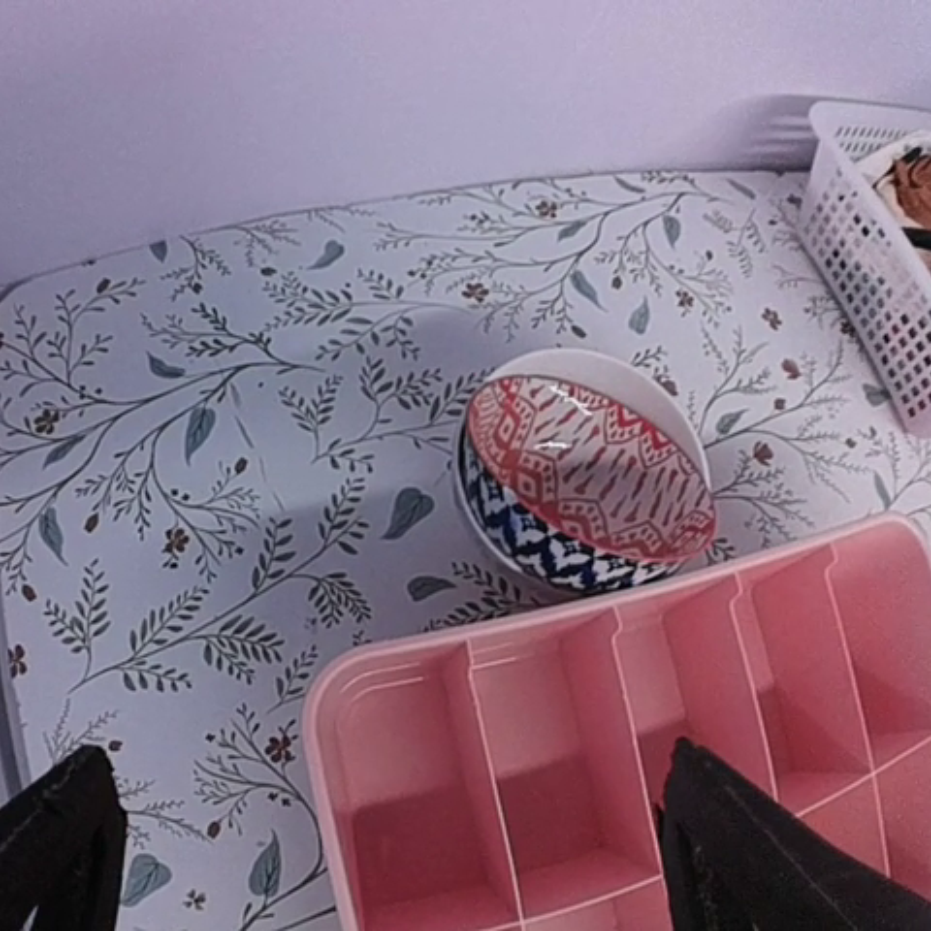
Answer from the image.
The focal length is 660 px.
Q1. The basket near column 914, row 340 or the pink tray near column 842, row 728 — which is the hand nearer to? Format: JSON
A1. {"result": "pink tray"}

